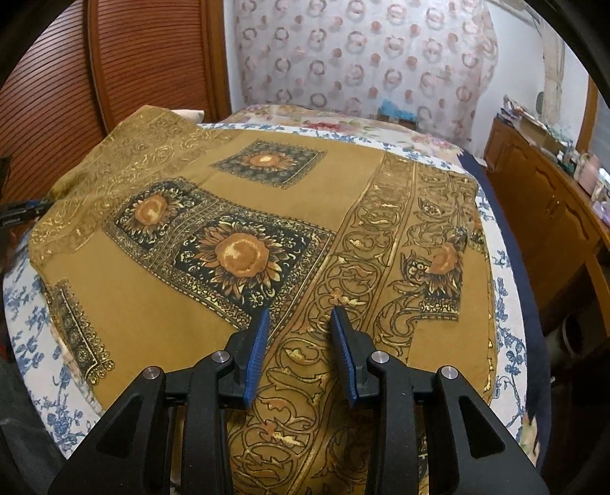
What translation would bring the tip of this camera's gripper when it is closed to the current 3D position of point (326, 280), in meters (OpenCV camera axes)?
(0.016, -0.020, 0.004)

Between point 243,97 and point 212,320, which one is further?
point 243,97

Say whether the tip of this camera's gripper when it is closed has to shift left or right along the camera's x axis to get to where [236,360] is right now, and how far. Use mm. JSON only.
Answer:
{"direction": "left", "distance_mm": 23}

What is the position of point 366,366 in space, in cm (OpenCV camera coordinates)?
(2.5, 4.0, 7.4)

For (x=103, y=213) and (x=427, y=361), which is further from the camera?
(x=103, y=213)

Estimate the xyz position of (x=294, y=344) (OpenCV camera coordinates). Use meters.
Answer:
(-0.001, 0.045, 0.109)

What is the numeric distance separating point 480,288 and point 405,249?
72 millimetres

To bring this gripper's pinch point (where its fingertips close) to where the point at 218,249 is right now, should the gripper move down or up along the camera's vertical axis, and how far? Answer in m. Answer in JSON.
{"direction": "up", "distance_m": 0.038}

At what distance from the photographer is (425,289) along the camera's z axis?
122 mm

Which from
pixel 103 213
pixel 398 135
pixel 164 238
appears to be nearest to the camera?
pixel 164 238

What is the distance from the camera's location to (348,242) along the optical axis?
0.15 meters

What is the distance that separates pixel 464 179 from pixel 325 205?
0.16 m

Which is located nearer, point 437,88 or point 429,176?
point 429,176

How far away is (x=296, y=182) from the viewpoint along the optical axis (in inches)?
8.50

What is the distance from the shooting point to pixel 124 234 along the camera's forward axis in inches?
6.57

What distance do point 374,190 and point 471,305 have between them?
0.13 m

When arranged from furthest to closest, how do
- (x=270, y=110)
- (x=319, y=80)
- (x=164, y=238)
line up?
(x=319, y=80)
(x=270, y=110)
(x=164, y=238)

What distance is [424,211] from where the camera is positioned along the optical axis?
0.17m

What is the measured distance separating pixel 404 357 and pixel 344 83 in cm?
209.2

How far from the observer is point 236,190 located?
206mm

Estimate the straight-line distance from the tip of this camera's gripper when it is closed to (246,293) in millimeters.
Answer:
32

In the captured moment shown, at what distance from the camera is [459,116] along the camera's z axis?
133.4 centimetres

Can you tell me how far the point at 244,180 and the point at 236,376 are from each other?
0.613 feet

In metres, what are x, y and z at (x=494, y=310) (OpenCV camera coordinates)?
(0.143, 0.042, 0.123)

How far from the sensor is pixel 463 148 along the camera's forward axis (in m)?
1.50

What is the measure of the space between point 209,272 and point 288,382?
0.264ft

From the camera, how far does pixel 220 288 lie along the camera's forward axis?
0.430ft
